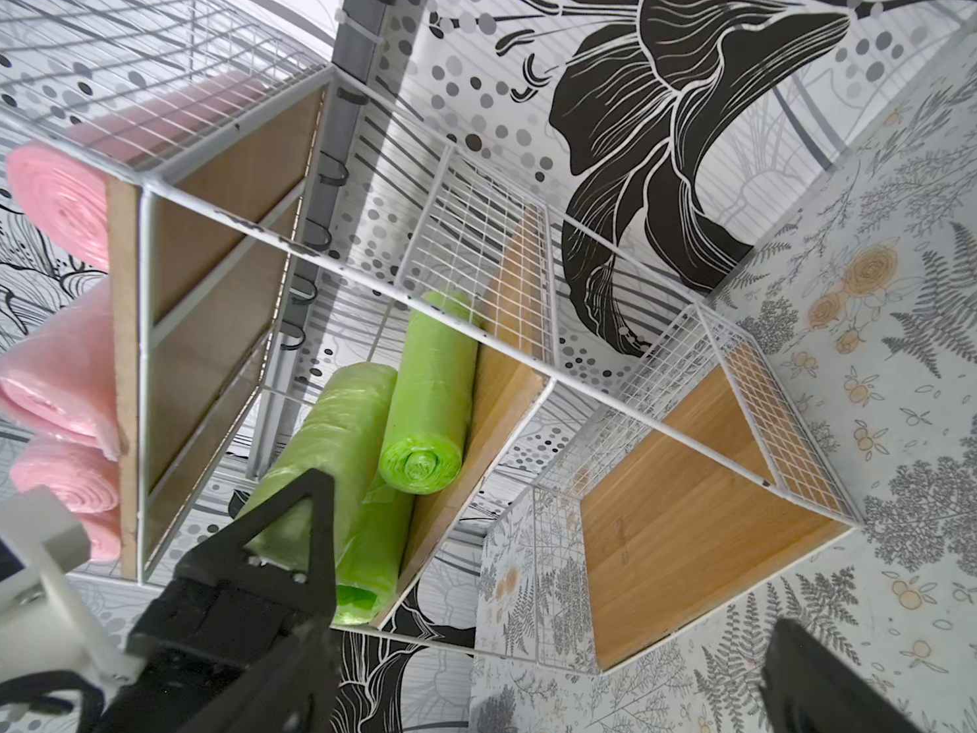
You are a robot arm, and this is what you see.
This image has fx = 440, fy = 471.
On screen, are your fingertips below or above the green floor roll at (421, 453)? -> The fingertips appear below the green floor roll at (421, 453) in the photo.
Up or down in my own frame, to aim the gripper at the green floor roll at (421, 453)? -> To aim directly at the green floor roll at (421, 453), the end effector must shift, in its own frame, down.
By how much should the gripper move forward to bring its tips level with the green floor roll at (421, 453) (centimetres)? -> Moving straight along its axis, the tool tip reaches the level of the green floor roll at (421, 453) after 14.1 cm.
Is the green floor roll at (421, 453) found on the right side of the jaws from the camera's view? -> Nope
